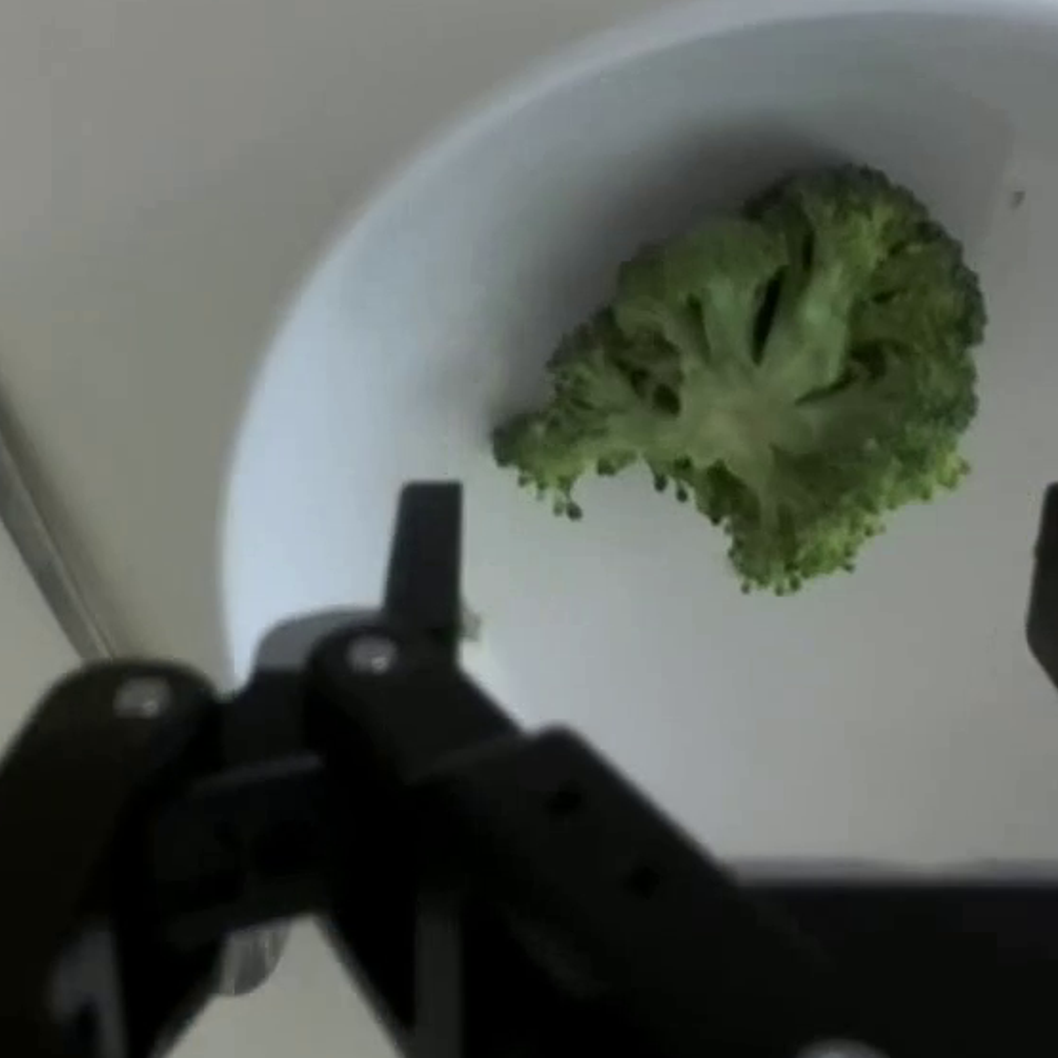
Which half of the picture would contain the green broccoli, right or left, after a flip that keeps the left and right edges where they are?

Right.

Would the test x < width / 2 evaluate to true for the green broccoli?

No.

